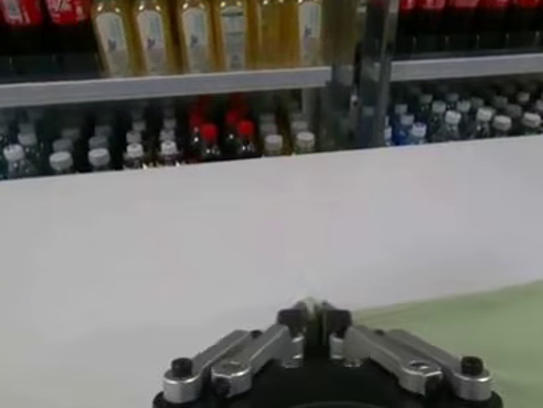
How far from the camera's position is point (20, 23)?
75.5 cm

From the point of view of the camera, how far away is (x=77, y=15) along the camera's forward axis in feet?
2.514

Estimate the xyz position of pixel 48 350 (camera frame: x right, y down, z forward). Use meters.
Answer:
(-0.112, 0.073, 0.220)

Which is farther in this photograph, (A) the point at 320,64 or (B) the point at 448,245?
(A) the point at 320,64

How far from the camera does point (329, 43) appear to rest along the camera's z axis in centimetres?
85.1

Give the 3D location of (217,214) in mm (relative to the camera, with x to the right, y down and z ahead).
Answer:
(-39, 8, 315)

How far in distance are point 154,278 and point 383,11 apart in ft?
2.106

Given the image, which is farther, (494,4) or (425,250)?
(494,4)

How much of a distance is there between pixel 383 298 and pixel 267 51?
2.325ft

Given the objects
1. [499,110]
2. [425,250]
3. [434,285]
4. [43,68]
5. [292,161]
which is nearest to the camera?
[434,285]

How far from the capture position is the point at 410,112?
1.079 meters

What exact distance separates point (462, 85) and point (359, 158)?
3.105ft

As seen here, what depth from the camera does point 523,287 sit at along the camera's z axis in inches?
9.92

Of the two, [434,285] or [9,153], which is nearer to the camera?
[434,285]

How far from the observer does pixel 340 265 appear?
0.270 metres

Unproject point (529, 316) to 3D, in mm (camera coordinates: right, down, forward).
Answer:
(142, 62, 234)

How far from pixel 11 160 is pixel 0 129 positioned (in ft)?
0.433

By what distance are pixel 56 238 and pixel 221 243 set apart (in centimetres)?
11.1

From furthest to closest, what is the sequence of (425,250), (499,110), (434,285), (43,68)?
(499,110) > (43,68) > (425,250) > (434,285)

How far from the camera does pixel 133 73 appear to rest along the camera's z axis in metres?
0.827

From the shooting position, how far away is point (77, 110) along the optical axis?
1047mm

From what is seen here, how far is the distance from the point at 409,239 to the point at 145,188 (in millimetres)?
202

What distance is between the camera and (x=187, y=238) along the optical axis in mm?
294
